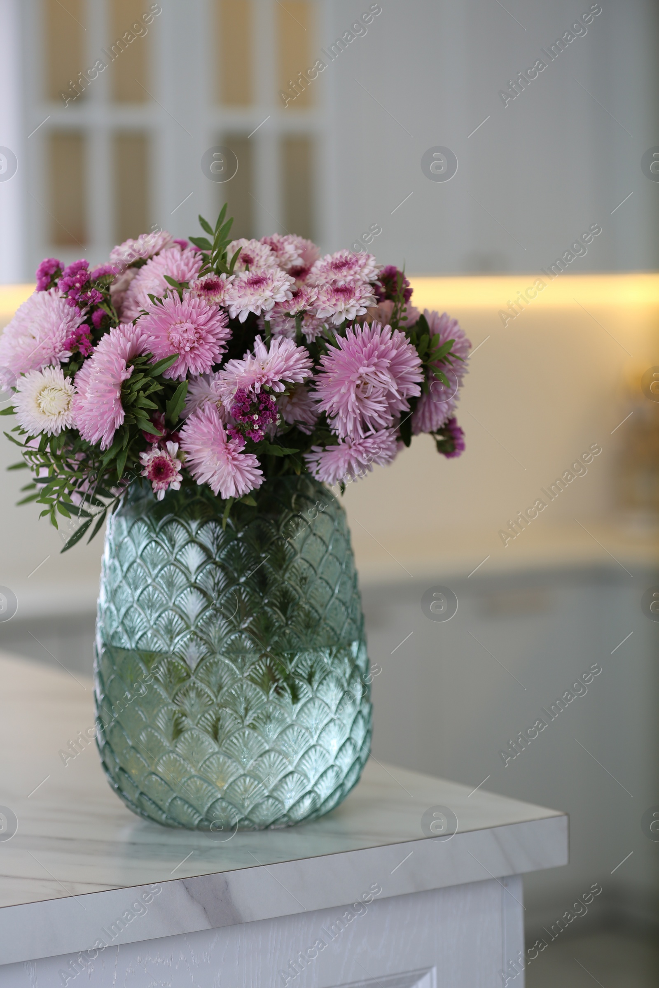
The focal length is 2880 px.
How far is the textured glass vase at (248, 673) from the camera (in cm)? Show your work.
Edges: (199, 487), (199, 829)
Real span ≈ 21.3 cm
Span in pixels = 829 - 487 = 342 px
Depth = focal length × real span / span in pixels = 2880 × 21.3 / 342 = 179.4 cm
